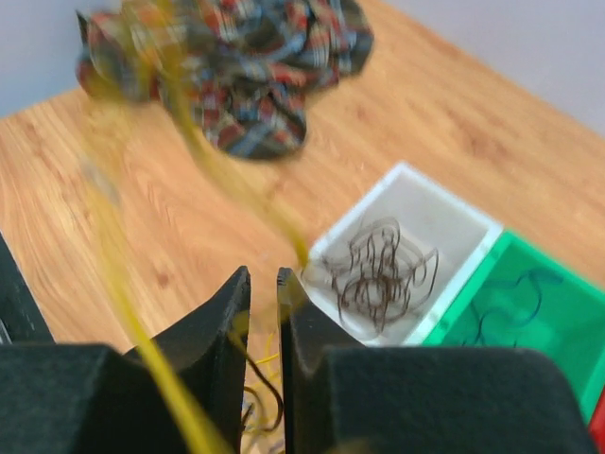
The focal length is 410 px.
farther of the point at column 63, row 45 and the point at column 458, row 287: The point at column 63, row 45.
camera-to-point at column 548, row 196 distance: 52.0 centimetres.
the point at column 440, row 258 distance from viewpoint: 44.4 centimetres.
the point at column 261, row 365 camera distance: 38.5 centimetres.
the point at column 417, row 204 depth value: 43.3 centimetres.
